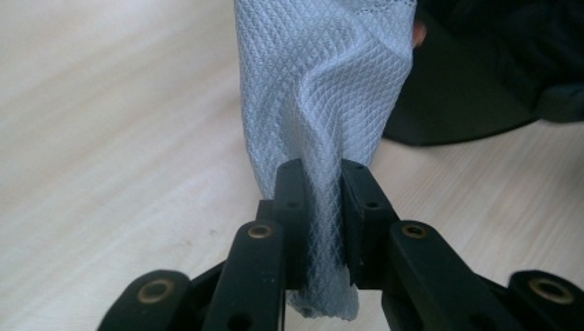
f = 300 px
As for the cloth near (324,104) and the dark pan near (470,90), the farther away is the dark pan.
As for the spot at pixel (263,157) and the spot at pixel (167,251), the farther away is the spot at pixel (167,251).
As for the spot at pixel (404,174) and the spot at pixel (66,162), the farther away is the spot at pixel (404,174).
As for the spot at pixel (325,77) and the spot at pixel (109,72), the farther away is the spot at pixel (109,72).
